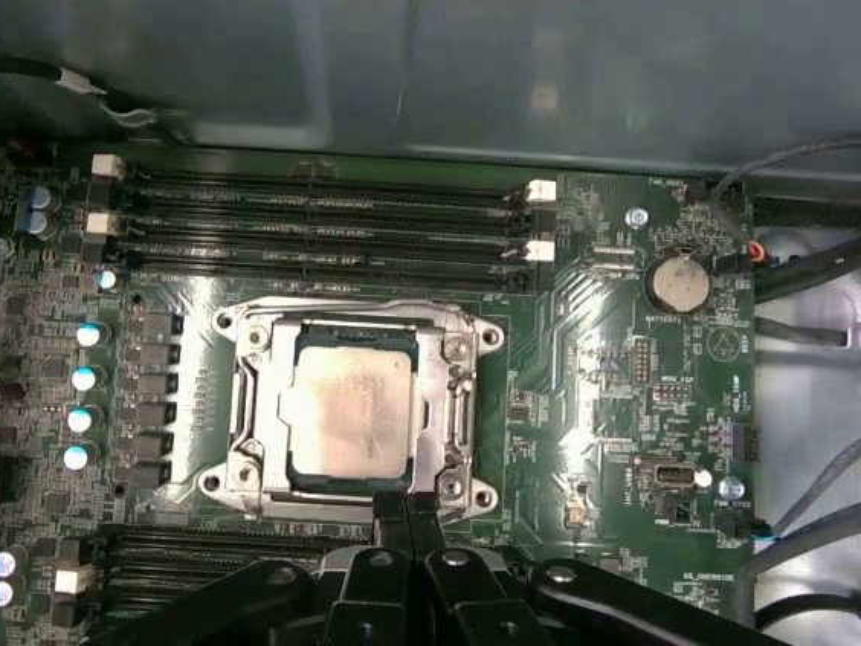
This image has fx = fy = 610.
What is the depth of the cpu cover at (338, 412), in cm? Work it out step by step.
Real size ≈ 7.6 cm
Opposite edges: (334, 521), (343, 300)
Size in pixels = √((343 − 334)² + (521 − 300)²) = 221 px
Depth = focal length × real size / size in pixels = 610 × 7.6 / 221 = 21.0 cm
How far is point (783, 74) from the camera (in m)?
0.14
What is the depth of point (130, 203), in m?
0.21
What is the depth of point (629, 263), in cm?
21.8
